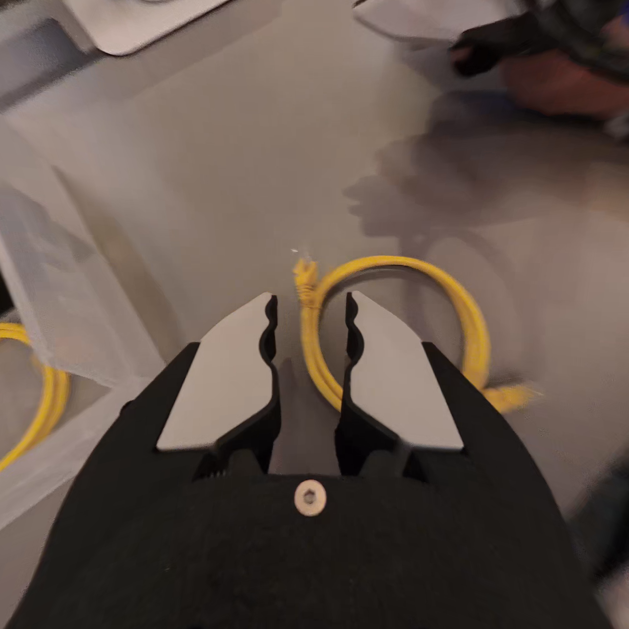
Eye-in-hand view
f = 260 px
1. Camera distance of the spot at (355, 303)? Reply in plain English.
From the lens, the spot at (355, 303) is about 11.5 centimeters away.
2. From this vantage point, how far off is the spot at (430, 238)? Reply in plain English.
The estimated depth of the spot at (430, 238) from the camera is 21.0 centimeters.
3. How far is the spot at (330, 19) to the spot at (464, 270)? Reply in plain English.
The estimated distance from the spot at (464, 270) to the spot at (330, 19) is 32.0 centimeters.
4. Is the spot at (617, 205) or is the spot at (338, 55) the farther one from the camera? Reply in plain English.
Between the spot at (617, 205) and the spot at (338, 55), the more distant from the lens is the spot at (338, 55).
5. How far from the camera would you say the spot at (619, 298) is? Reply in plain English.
The depth at the spot at (619, 298) is 18.5 centimeters.
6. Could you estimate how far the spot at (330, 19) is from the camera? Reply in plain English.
The spot at (330, 19) has a depth from the camera of 29.1 centimeters.
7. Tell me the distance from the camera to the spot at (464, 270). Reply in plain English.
The image puts the spot at (464, 270) at a depth of 20.0 centimeters.
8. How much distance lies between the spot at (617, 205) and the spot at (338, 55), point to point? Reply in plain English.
The real-world distance between the spot at (617, 205) and the spot at (338, 55) is approximately 28.8 centimeters.
